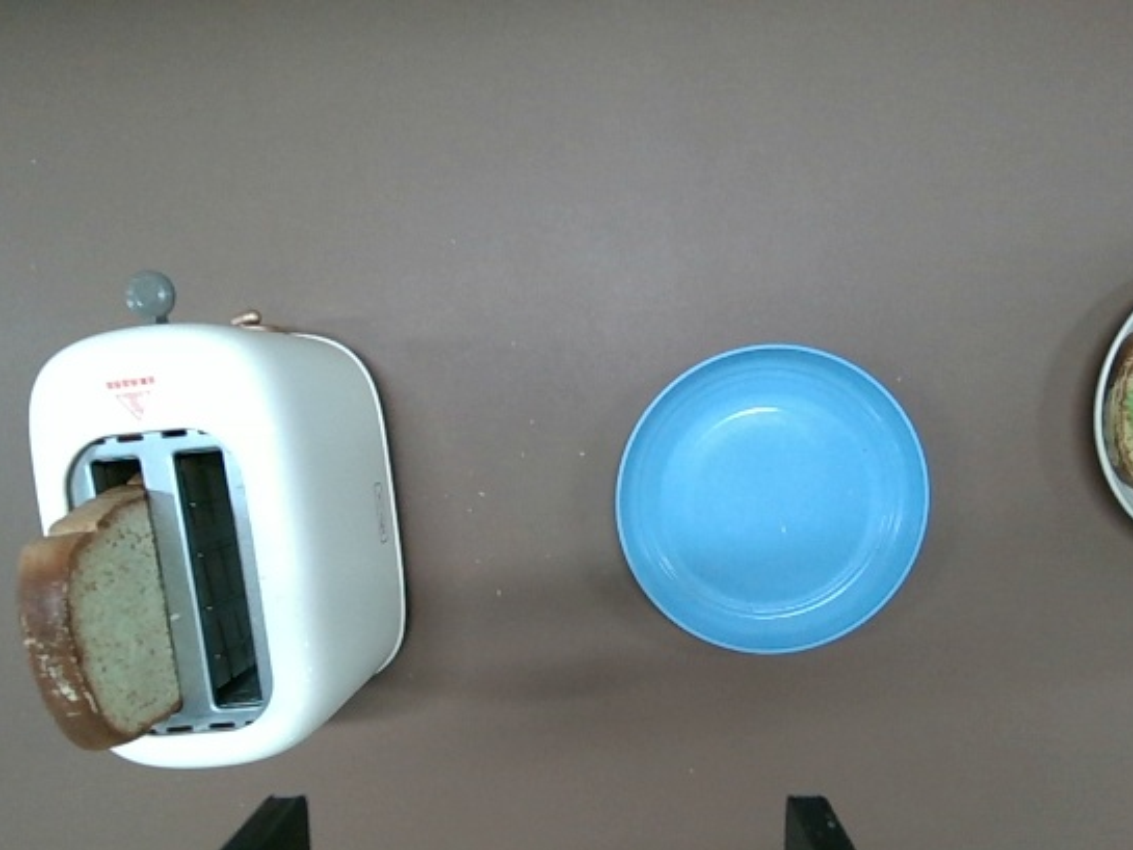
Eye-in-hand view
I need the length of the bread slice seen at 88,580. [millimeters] 103 mm
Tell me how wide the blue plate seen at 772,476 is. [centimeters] 20 cm
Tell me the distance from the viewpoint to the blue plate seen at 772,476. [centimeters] 53 cm
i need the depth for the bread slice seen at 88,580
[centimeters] 34 cm
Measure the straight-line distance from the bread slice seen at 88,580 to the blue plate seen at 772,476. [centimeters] 38 cm
